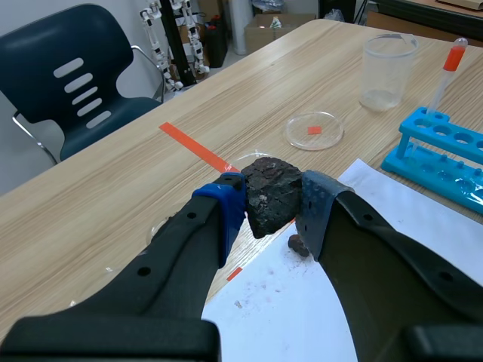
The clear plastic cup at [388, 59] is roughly 0.06 metres across.
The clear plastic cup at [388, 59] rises 0.09 metres from the table.
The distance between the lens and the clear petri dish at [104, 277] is 0.35 metres.
